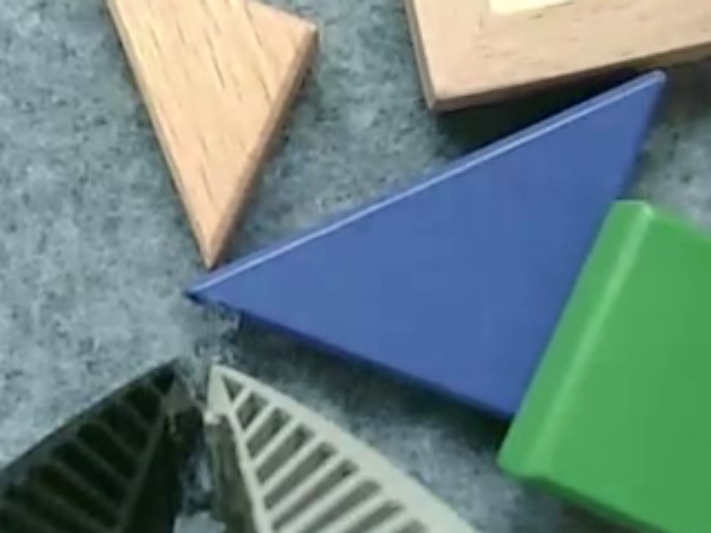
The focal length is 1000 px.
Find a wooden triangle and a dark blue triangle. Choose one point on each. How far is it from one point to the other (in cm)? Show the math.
Wooden triangle: at (216, 94), depth ≈ 13.2 cm
Dark blue triangle: at (469, 263), depth ≈ 12.6 cm
Offset across the image ≈ 3.9 cm
Depth offset = 13.2 - 12.6 = 0.6 cm
Distance = √(offset across the image² + depth offset²) = √(3.9² + 0.6²) = 3.9 cm
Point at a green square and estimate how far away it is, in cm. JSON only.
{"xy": [681, 383], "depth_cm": 11.8}
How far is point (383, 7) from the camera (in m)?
0.14
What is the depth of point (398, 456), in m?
0.13
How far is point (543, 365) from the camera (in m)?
0.12
